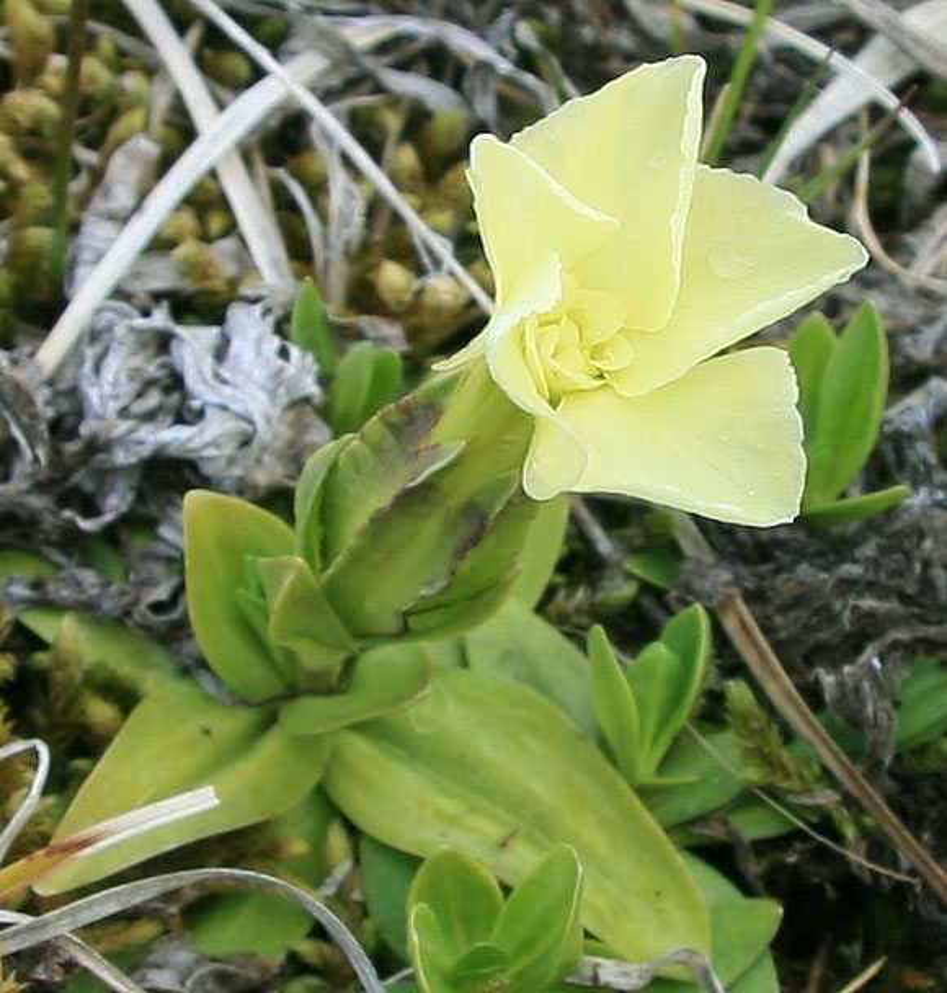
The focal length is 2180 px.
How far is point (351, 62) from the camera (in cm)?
22.3
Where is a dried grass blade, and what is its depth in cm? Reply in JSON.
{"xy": [167, 203], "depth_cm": 20.4}
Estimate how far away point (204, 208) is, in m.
0.21
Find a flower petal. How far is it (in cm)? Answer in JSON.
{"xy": [629, 177], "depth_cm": 15.3}
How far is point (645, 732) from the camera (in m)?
0.18
